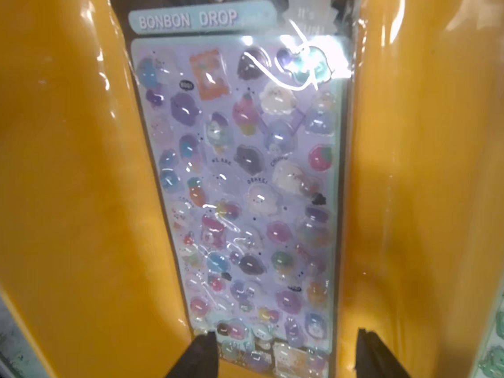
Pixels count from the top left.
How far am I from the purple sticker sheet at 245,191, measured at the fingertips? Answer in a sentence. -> The gap from the gripper tips to the purple sticker sheet at 245,191 is around 60 mm.
